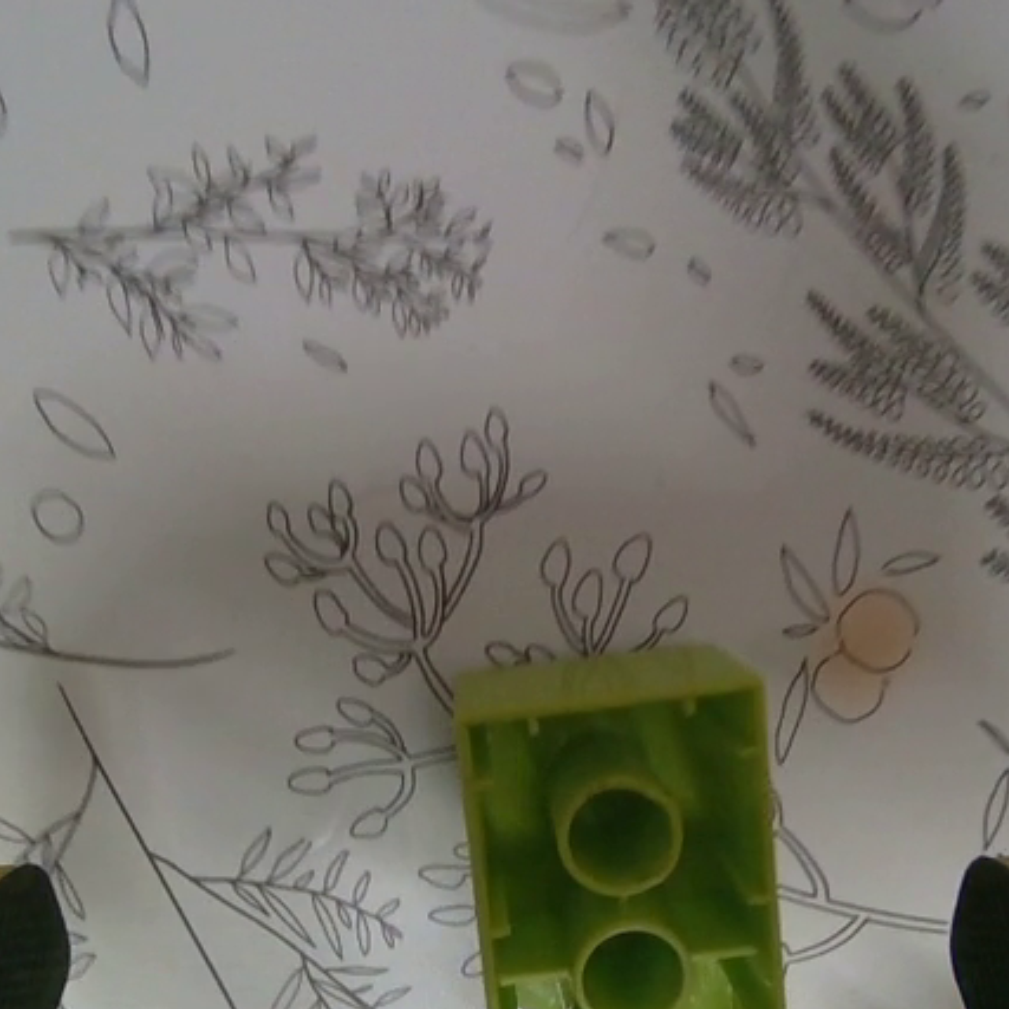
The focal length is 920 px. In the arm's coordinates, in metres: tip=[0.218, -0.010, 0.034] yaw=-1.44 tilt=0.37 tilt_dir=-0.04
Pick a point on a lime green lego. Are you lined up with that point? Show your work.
Lime green lego: pixel (617, 802)
Where the gripper would land: (500, 875)
Offset right in the picture ≈ 0.014 m
Offset up in the picture ≈ 0.006 m
Picture right, in the arm's axes = (cos(yaw), sin(yaw)) = (cos(-1.44), sin(-1.44)) = (0.130, -0.991)
Picture up, in the arm's axes = (-sin(yaw), cos(yaw)) = (0.991, 0.130)
Move = offset right · picture right + offset up · picture up = 0.014 · (0.130, -0.991) + 0.006 · (0.991, 0.130) = (0.008, -0.013) m
Goal = tip + move = (0.218, -0.010) + (0.008, -0.013) = (0.226, -0.023) m
Distance to move = √(0.008² + (-0.013)²) = 0.015 m
Lined up (within 0.02 m)? 0.015 < 0.02, so yes
